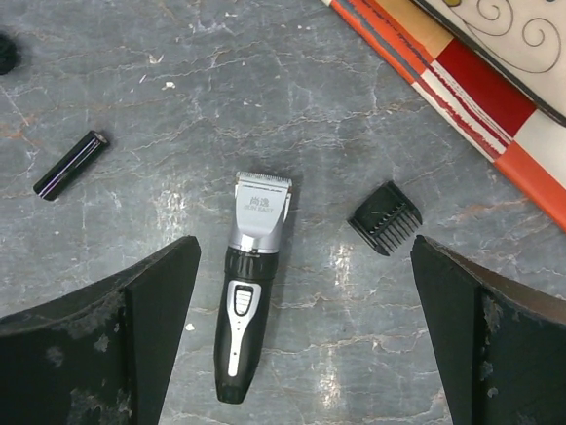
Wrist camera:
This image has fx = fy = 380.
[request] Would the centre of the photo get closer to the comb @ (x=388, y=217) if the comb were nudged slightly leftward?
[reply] yes
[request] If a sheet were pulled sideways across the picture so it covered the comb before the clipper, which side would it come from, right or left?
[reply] right
